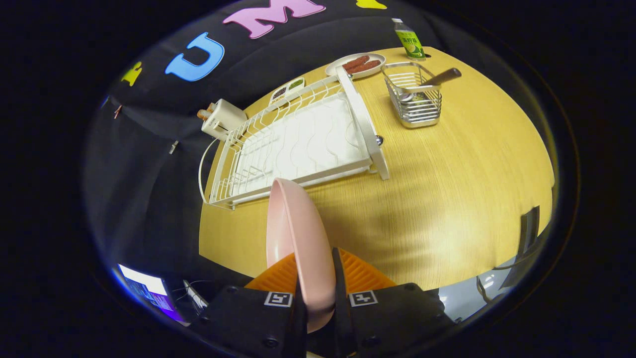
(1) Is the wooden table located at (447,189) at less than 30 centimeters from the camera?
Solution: Yes
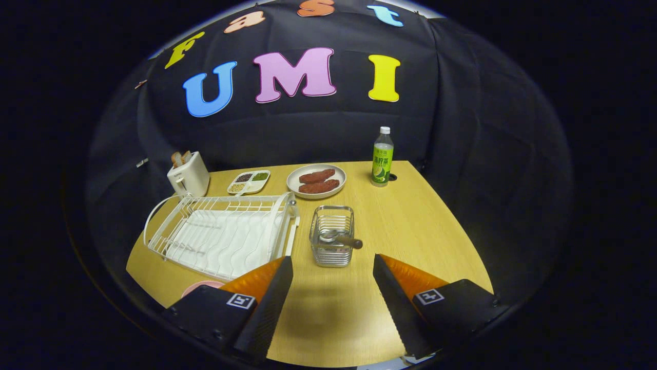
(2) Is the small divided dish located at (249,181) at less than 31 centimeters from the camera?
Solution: No
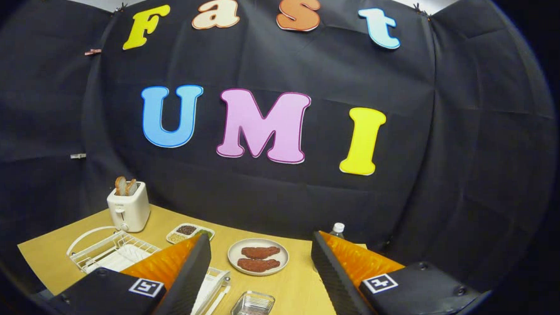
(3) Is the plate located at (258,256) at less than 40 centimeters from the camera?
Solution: No
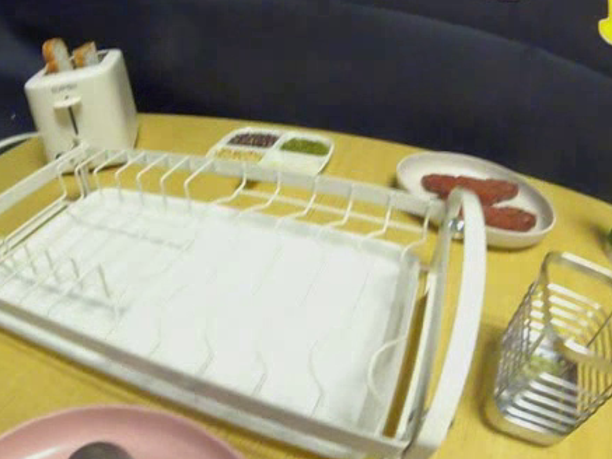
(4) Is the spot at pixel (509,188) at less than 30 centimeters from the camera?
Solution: No
